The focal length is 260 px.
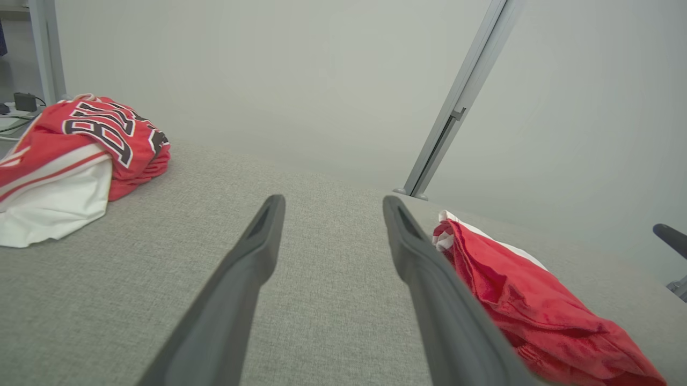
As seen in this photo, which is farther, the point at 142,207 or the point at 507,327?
the point at 142,207

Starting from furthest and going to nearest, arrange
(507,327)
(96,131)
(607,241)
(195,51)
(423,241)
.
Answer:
(607,241)
(195,51)
(96,131)
(507,327)
(423,241)

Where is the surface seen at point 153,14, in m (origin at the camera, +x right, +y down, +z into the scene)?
(-0.446, -0.400, 0.592)

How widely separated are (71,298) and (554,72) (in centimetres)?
89.1

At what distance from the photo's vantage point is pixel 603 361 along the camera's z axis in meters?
0.184

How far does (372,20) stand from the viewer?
58.6 centimetres

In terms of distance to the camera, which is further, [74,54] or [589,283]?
[74,54]

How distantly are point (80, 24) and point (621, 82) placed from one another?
1337 mm

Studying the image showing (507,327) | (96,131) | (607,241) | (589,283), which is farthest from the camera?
(607,241)

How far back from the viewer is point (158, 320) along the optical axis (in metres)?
0.174

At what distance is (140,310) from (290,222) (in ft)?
0.497

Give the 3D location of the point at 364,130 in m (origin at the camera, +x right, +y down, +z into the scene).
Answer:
(0.054, -0.146, 0.703)

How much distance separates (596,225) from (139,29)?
1402 millimetres

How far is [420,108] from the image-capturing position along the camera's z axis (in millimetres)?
672

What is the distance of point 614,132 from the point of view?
66.9 cm

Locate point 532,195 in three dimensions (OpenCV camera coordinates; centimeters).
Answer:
(55.8, 3.2, 77.2)

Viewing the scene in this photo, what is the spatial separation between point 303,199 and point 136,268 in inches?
7.46

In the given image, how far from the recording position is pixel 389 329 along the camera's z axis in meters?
0.216

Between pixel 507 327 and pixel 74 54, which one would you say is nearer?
pixel 507 327

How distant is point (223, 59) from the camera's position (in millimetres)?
633

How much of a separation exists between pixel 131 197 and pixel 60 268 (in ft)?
0.318

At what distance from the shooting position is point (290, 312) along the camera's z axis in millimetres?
205

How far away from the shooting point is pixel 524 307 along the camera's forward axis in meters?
0.196
